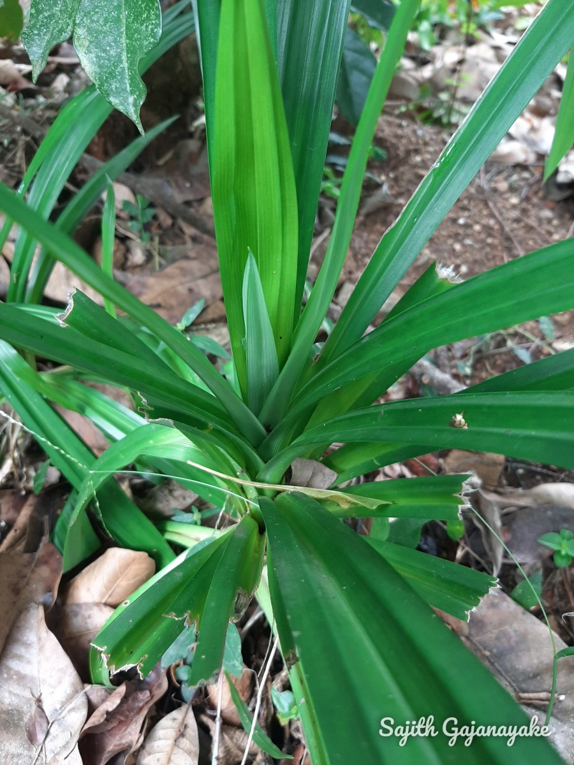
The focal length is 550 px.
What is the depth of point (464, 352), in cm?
72.8
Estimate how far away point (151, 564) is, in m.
0.482
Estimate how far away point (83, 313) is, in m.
0.344
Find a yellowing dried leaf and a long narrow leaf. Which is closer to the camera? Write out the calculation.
Yellowing dried leaf: pixel (110, 577), depth ~ 47.3 cm
Long narrow leaf: pixel (87, 204), depth ~ 60.5 cm
Depths: 47.3 < 60.5
Closer to the camera: yellowing dried leaf
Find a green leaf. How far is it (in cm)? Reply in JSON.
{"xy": [66, 158], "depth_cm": 55.8}
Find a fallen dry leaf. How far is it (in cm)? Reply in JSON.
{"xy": [180, 284], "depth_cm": 68.3}
